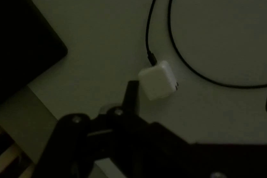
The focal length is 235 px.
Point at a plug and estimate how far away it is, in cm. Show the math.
Location: (156, 81)
Edge pixels: (151, 67), (165, 97)
Apparent size = √((165 − 151)² + (97 − 67)²) = 33 px
Real size ≈ 4.5 cm
Depth = focal length × real size ÷ apparent size = 235 × 4.5 ÷ 33 = 32.0 cm
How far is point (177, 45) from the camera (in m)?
0.33
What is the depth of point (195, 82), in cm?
34.6
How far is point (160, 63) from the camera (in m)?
0.33
